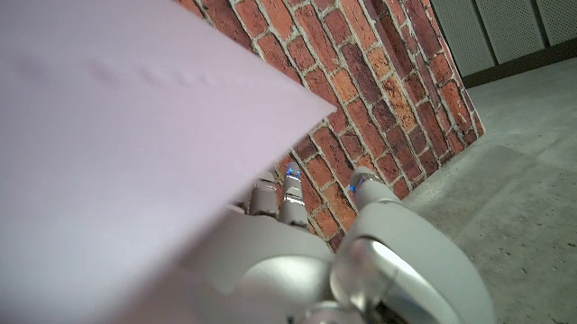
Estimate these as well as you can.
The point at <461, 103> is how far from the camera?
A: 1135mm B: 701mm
B

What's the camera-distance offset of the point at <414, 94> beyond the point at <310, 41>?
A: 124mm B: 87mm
B

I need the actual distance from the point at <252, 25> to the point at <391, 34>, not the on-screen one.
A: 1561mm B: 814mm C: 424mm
C

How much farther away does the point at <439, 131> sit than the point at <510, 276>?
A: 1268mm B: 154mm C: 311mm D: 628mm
C

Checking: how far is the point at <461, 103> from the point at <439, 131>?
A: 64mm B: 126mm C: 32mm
B

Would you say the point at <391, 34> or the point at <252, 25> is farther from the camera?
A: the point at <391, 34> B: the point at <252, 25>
A

